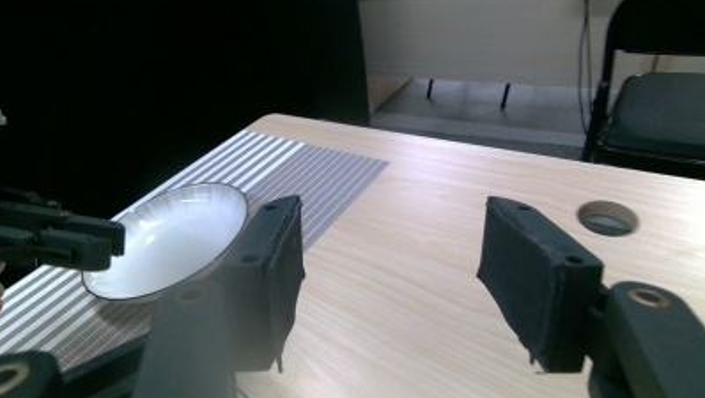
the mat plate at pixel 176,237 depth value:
45.6 cm
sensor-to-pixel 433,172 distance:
46.2 cm
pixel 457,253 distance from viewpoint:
35.7 cm
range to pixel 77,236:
25.6 cm
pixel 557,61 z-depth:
135.9 cm
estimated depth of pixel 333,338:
31.4 cm
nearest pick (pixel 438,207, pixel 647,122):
pixel 438,207
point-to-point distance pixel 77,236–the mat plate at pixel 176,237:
20.3 cm
